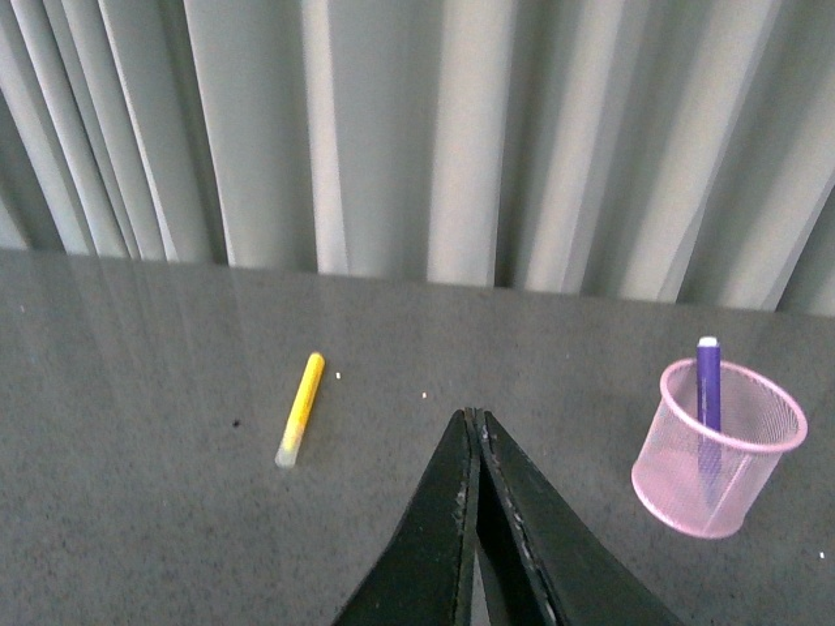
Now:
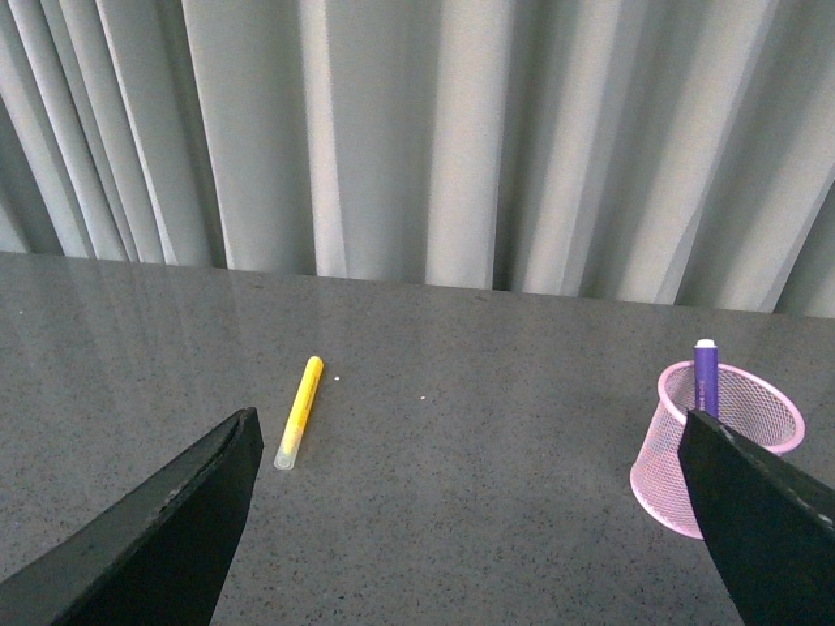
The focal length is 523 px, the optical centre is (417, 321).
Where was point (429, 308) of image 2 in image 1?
[431, 306]
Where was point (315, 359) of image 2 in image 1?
[316, 356]
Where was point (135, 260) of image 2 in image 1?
[136, 256]
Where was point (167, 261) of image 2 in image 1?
[168, 258]
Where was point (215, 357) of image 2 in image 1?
[216, 354]
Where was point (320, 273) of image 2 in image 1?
[321, 270]
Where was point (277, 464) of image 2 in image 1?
[278, 462]
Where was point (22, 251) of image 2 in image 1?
[23, 247]
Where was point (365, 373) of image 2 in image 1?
[367, 370]
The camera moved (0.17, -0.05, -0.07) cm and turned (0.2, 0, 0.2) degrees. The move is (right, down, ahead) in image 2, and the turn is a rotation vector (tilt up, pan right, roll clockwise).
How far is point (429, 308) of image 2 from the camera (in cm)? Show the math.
Match in image 1: (431, 306)
Lens distortion: small
With the camera's turn undone = (431, 306) rotated by (-0.2, 0, -0.2) degrees = (431, 308)
Shift in x = 431 - 429 = 2 px, too small to triangulate
Depth ~ 63.1 cm
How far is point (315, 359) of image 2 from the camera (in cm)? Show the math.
Match in image 1: (316, 356)
Lens distortion: small
With the camera's turn undone = (316, 356) rotated by (-0.2, 0, -0.2) degrees = (316, 358)
Shift in x = 316 - 315 = 1 px, too small to triangulate
Depth ~ 50.8 cm
